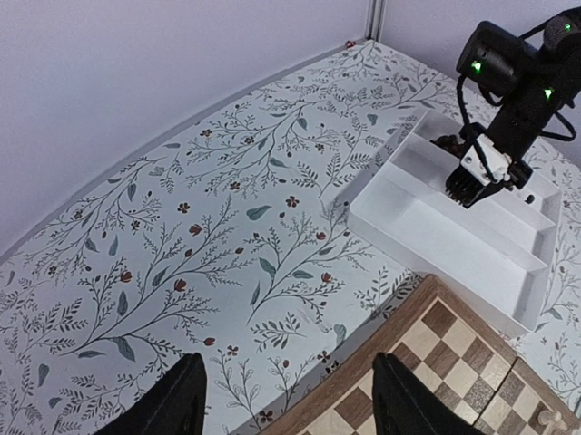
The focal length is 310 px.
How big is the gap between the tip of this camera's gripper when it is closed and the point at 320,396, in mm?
190

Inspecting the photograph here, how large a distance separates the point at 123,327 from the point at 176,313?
2.71 inches

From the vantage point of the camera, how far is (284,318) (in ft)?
1.017

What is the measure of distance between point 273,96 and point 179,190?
24.5 centimetres

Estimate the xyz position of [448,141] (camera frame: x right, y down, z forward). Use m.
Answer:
(0.256, -0.114, 0.438)

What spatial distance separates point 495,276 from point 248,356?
0.309 meters

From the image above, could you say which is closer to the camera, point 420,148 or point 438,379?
point 438,379

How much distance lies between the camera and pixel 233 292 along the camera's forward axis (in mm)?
328

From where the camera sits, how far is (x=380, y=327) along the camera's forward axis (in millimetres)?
279

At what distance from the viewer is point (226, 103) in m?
0.520

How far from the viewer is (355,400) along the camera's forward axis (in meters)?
0.240

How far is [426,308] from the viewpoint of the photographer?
11.24 inches

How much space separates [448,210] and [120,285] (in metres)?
0.419

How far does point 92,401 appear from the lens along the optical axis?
0.819 ft

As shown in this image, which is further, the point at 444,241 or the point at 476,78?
the point at 444,241

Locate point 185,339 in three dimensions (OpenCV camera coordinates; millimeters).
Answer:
(-108, 133, 297)

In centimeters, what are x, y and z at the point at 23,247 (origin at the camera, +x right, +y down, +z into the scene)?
(-40.9, 5.3, 35.6)

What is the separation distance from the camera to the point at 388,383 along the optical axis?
0.077m

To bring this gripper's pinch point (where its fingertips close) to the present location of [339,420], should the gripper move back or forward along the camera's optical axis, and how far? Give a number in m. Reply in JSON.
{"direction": "forward", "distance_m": 0.136}

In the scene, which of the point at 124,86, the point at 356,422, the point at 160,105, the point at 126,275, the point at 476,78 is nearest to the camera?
the point at 356,422

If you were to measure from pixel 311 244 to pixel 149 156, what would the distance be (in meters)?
0.289

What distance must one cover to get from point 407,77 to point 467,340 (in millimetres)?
515

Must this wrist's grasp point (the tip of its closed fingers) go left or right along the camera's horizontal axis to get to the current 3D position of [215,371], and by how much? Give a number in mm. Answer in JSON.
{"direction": "left", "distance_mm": 73}

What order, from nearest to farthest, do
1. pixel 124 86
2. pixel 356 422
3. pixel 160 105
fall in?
pixel 356 422 < pixel 124 86 < pixel 160 105

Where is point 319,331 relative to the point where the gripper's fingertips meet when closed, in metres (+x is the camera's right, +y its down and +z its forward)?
(0.032, 0.069, 0.208)

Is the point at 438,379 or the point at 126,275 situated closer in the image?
the point at 438,379

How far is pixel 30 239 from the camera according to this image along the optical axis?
364 millimetres
